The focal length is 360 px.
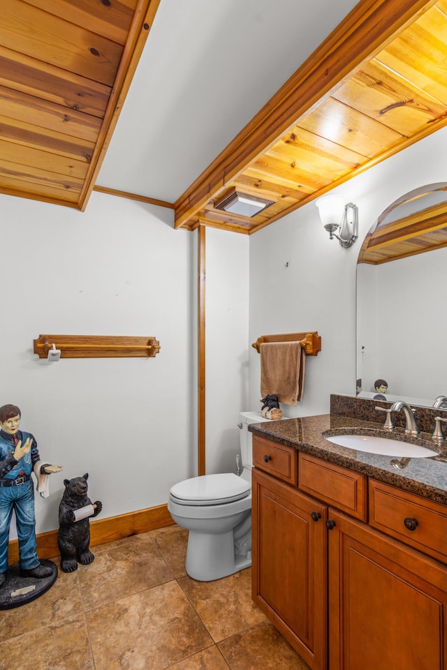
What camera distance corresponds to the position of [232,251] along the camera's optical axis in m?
2.83

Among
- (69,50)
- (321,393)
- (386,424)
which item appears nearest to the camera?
(69,50)

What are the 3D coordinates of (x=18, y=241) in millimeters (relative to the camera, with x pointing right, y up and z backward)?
(-1234, 565, -2148)

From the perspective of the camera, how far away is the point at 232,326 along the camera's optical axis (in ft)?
9.27

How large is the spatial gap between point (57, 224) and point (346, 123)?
5.74 ft

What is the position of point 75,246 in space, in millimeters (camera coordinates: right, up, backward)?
(-955, 571, -2309)

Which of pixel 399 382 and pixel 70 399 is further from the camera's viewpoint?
pixel 70 399

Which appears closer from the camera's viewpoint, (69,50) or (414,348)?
(69,50)

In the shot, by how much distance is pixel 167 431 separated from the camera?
8.48 feet

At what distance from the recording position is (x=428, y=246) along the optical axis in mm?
1589

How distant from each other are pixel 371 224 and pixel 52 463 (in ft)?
7.53

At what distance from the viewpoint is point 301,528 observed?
1362mm

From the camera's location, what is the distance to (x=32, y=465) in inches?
78.7

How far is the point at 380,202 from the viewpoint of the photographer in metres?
1.78

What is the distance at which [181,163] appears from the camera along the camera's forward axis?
2.09 meters

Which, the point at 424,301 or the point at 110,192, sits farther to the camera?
the point at 110,192

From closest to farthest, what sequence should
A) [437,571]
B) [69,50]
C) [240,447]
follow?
[437,571] → [69,50] → [240,447]

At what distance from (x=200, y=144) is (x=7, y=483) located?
2046mm

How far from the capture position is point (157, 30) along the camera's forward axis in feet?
3.98

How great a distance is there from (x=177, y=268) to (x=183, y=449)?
1.35 metres

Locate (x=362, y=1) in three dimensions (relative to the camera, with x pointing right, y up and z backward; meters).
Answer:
(0.43, 1.03, -1.10)

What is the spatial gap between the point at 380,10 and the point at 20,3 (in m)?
1.03

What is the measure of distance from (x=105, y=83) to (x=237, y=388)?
2.12 metres
